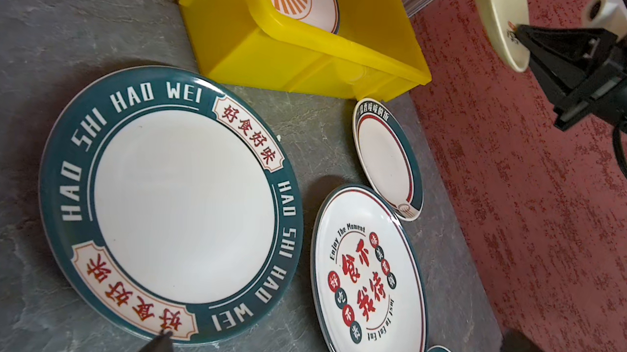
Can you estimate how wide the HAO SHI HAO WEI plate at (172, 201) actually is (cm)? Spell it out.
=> Seventeen centimetres
